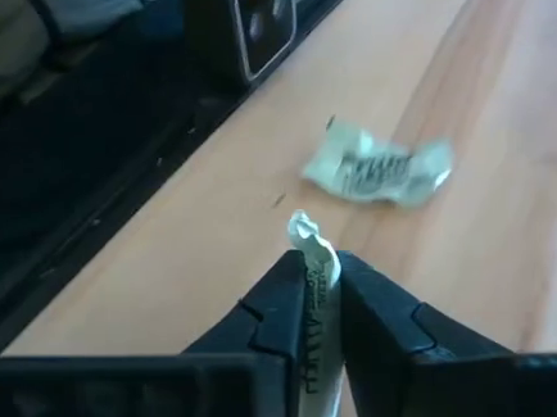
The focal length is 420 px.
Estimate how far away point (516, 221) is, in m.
0.156
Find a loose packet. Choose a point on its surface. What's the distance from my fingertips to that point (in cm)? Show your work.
Where the fingertips would meet: at (328, 272), depth ~ 10.9 cm
Loose packet: at (379, 171), depth ~ 16.3 cm
Ahead = object depth - fingertip depth = 16.3 - 10.9 = 5.4 cm
Right of the fingertips ~ 2.5 cm
Down from the fingertips ~ -3.0 cm
Distance = sqrt(ahead**2 + right**2 + down**2) = sqrt(5.4**2 + 2.5**2 + (-3.0)**2) = 6.7 cm
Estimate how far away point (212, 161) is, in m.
0.169
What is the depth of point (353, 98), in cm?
19.4
